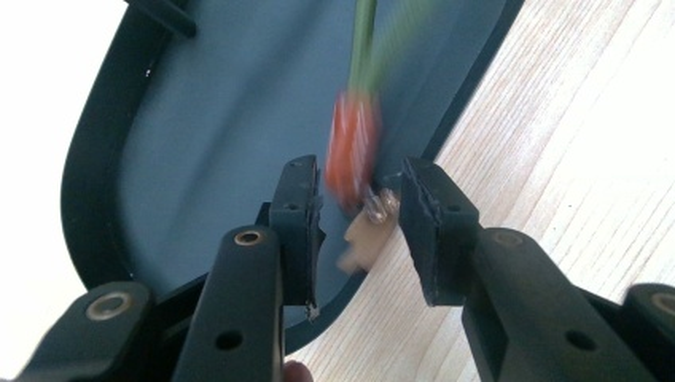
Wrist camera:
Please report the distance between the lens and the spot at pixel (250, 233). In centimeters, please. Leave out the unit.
8
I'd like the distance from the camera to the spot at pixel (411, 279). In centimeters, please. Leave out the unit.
19
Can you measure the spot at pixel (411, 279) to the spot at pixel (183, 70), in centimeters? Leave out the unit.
17
